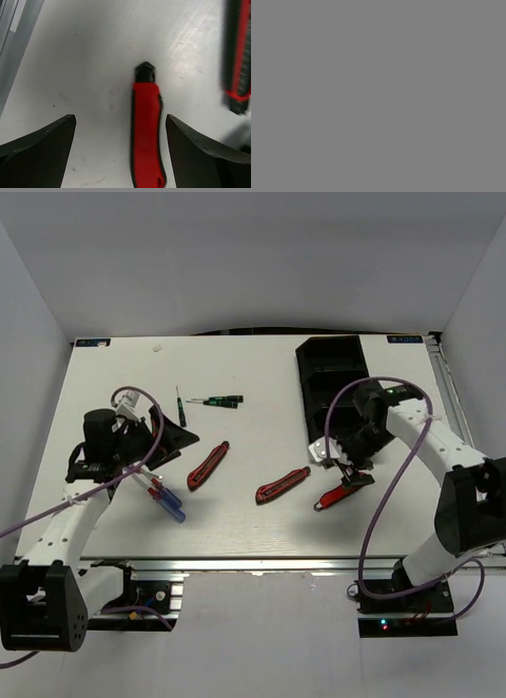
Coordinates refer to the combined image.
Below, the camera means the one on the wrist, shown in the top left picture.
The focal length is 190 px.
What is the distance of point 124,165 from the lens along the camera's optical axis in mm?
232

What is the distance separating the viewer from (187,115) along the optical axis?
0.681 feet

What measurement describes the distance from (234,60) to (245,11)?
1.61 inches

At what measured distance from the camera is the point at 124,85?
0.665 feet

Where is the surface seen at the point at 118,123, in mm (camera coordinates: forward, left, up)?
(216, 8, -34)

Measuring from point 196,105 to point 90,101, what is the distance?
0.379ft

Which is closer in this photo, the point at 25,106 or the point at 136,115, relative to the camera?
the point at 136,115

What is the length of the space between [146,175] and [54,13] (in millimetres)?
193

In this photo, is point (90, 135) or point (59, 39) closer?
point (59, 39)

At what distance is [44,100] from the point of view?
0.21m

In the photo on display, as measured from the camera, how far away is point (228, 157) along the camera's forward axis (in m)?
0.07

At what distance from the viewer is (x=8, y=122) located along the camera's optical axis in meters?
0.23

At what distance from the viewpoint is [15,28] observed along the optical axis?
0.19 metres

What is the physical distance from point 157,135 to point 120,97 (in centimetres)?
5.7

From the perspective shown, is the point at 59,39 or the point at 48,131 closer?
the point at 48,131

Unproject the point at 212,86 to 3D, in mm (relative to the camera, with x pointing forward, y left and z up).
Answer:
(197, -90, 8)

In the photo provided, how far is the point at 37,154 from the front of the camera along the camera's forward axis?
3.47 inches

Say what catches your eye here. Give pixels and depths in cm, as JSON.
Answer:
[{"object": "red knife", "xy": [146, 142], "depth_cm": 19.9}]
